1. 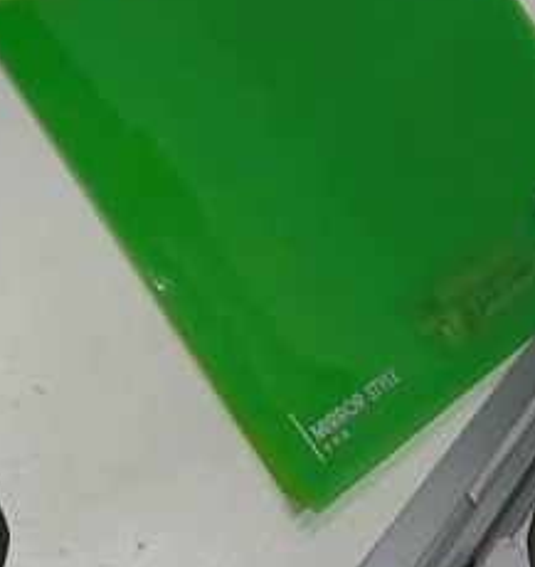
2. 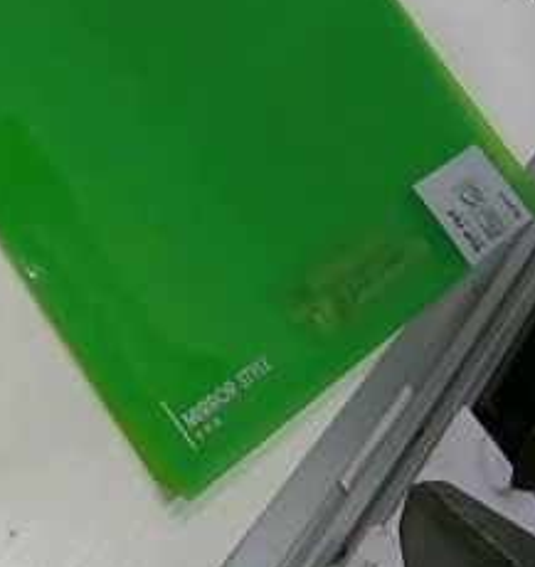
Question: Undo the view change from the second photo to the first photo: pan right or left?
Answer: Right

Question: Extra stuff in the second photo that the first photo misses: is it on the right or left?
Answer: Right

